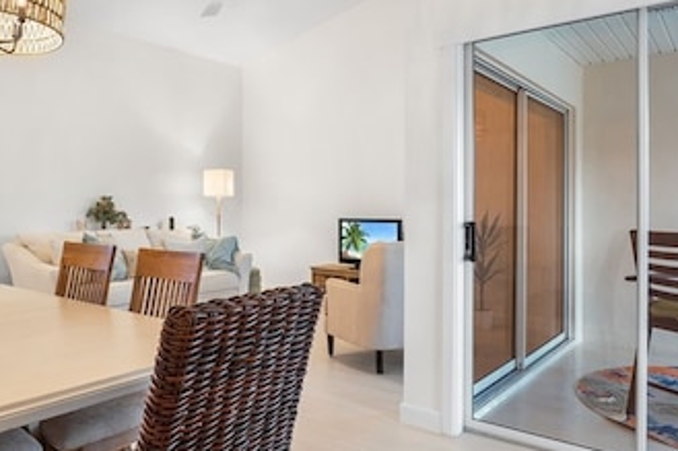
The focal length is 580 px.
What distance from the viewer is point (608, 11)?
262cm

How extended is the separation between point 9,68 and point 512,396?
189 inches

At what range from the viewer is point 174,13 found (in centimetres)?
553

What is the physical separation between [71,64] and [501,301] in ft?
14.8

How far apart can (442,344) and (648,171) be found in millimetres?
1193

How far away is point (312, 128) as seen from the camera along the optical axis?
6626 mm

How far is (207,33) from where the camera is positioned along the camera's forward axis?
614cm

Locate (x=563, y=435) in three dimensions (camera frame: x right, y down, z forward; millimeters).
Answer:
(1010, 972, 2947)

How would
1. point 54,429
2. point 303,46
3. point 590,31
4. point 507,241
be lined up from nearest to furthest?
point 54,429 → point 590,31 → point 507,241 → point 303,46

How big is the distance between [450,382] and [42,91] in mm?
4469

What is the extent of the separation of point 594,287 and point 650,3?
4.28 ft

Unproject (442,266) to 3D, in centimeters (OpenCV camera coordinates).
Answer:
(48, 20, 301)

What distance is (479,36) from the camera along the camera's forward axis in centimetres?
288

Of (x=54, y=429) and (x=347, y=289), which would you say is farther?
(x=347, y=289)

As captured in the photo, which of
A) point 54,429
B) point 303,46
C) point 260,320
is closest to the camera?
point 260,320

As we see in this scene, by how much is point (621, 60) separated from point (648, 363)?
1326 mm

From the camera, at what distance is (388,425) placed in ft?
10.1

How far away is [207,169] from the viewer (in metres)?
6.76

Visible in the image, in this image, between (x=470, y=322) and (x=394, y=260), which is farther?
(x=394, y=260)

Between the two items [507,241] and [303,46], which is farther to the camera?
[303,46]

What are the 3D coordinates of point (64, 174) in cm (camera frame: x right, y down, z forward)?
(-272, -51, 534)

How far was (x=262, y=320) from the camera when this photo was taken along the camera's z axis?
1046 mm

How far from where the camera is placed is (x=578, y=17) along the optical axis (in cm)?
269
